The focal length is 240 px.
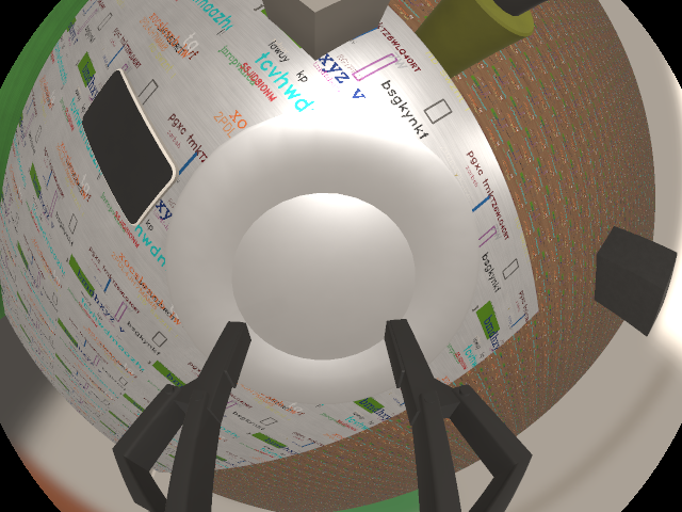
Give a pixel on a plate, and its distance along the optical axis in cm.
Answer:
(322, 252), 17.2 cm

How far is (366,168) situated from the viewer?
0.148m

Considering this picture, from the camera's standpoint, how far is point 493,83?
2.442 ft

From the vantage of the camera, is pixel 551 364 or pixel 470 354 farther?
pixel 551 364

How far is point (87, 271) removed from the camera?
0.156 m

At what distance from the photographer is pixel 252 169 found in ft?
0.457

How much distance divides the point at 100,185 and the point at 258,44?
0.619ft

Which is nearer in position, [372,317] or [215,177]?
[215,177]

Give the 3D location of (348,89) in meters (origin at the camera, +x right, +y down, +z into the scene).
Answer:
(0.006, -0.118, 0.138)

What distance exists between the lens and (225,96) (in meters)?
0.130

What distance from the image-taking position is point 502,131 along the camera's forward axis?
829mm

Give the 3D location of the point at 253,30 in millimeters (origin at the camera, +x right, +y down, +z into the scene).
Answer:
(-67, -171, 112)

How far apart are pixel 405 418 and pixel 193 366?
1.764 meters

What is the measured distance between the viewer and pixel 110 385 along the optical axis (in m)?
0.215

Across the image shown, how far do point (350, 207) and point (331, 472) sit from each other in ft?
9.092

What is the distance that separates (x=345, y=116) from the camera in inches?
5.09

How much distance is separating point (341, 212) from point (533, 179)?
1327 millimetres

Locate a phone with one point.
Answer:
[128,148]

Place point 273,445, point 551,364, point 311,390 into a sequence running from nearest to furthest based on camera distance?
1. point 311,390
2. point 273,445
3. point 551,364
